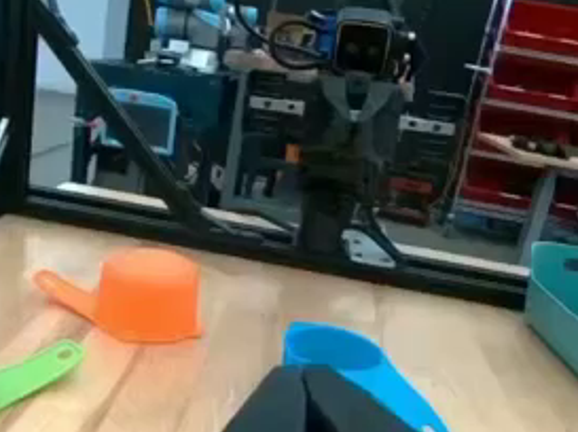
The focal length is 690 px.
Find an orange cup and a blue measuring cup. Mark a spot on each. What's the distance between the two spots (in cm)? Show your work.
Orange cup: at (138, 306), depth ≈ 51.6 cm
Blue measuring cup: at (318, 344), depth ≈ 47.4 cm
Offset across the image ≈ 13.2 cm
Depth offset = 51.6 - 47.4 = 4.2 cm
Straight-line distance = √(offset across the image² + depth offset²) = √(13.2² + 4.2²) = 13.9 cm
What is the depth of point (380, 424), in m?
0.082
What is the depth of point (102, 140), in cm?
278.6
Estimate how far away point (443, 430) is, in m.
0.419
